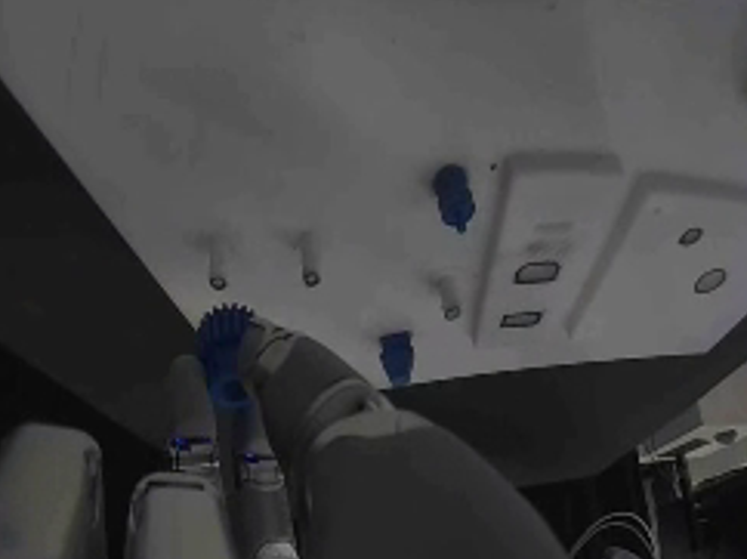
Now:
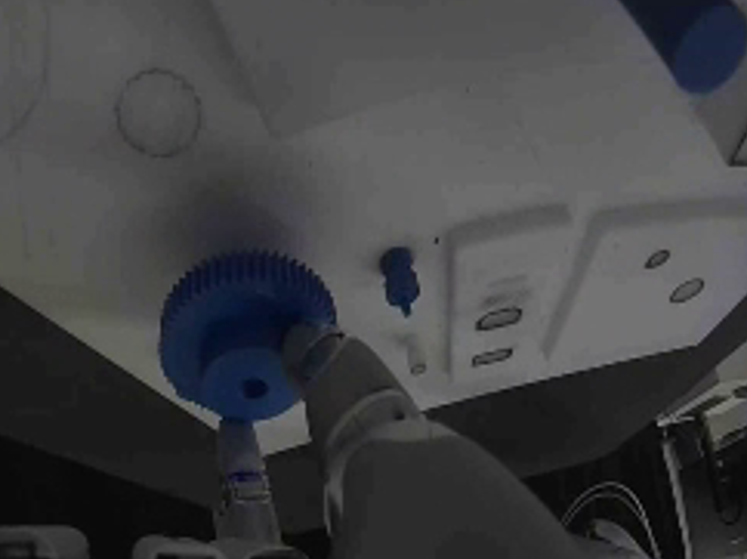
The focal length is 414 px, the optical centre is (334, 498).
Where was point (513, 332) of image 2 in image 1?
[547, 292]
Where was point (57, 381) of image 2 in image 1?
[64, 267]
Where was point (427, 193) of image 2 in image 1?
[495, 108]
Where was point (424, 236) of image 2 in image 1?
[481, 158]
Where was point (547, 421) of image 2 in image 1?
[552, 419]
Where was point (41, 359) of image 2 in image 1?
[53, 233]
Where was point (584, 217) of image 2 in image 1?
[632, 175]
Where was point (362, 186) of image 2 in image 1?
[436, 84]
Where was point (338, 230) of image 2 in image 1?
[402, 128]
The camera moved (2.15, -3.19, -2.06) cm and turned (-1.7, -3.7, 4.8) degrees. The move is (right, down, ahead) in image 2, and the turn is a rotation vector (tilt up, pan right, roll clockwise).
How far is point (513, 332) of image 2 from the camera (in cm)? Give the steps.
Same point in image 1: (547, 292)
Lens distortion: too large to triangulate
Depth by eye ≈ 20.5 cm
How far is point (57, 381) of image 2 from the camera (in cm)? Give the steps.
Same point in image 1: (64, 267)
Lens distortion: too large to triangulate
Depth by eye ≈ 18.5 cm
